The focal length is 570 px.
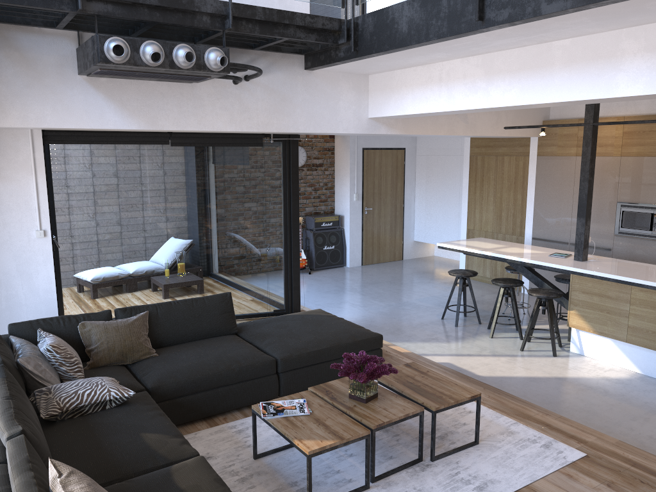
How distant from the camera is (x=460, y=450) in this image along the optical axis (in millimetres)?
3563

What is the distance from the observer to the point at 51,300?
16.5ft

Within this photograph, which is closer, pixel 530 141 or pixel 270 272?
pixel 270 272

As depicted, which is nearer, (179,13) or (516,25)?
(516,25)

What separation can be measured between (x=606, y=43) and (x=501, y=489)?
3022mm

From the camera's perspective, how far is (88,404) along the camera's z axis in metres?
3.25

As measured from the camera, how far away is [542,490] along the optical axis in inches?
124

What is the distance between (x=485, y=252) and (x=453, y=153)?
3799mm

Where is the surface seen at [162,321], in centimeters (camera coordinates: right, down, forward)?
(-129, 52, 443)

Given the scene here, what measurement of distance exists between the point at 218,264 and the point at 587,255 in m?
3.99

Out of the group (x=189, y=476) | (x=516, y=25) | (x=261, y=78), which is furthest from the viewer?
(x=261, y=78)

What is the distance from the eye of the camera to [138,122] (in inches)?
191

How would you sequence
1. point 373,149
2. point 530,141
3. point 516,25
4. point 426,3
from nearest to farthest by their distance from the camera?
point 516,25, point 426,3, point 530,141, point 373,149

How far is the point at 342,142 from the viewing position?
1006 cm

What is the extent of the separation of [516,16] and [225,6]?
2172 mm

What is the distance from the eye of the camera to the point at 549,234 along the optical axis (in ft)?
26.0

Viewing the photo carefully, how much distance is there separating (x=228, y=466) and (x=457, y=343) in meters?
3.44

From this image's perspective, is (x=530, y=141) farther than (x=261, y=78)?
Yes

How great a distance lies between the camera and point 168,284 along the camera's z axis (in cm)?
619

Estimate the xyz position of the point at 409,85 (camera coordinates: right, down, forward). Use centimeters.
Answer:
(80, -167, 560)

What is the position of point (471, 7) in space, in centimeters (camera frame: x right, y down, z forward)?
(97, -167, 384)

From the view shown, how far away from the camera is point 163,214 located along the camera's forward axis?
6045mm

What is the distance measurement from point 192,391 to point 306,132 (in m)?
2.97
